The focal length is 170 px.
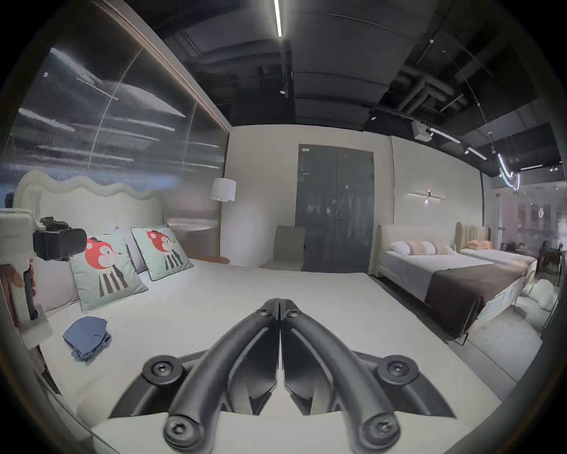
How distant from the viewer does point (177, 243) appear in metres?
1.181

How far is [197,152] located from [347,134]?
8.754 ft

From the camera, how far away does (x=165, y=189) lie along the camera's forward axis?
1.521 meters

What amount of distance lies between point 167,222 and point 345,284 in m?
1.863

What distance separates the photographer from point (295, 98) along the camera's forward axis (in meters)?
2.095

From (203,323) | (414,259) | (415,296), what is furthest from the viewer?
(414,259)

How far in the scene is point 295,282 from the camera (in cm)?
110.5

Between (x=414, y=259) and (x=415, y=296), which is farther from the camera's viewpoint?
(x=414, y=259)

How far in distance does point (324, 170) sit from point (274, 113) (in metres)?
1.560

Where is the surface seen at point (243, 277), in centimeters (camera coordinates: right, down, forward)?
(-28.4, 34.7, 112.8)

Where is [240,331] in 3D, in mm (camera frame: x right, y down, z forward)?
(-21, 51, 72)

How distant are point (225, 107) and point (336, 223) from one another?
3.375 m

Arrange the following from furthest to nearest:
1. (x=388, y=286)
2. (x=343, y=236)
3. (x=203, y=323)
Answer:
(x=343, y=236), (x=388, y=286), (x=203, y=323)

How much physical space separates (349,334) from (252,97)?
4.069 m

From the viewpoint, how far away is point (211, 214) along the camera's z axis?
2.644m

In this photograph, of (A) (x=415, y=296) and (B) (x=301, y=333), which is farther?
(A) (x=415, y=296)

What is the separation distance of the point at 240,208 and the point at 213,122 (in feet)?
5.266

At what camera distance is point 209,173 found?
247.1cm

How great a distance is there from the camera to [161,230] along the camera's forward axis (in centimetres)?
107.4

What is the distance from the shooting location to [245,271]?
1258 mm

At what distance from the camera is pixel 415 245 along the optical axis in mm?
2214

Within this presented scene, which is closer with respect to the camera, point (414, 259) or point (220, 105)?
point (414, 259)

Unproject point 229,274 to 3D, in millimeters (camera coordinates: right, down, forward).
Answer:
(-396, 339, 1151)
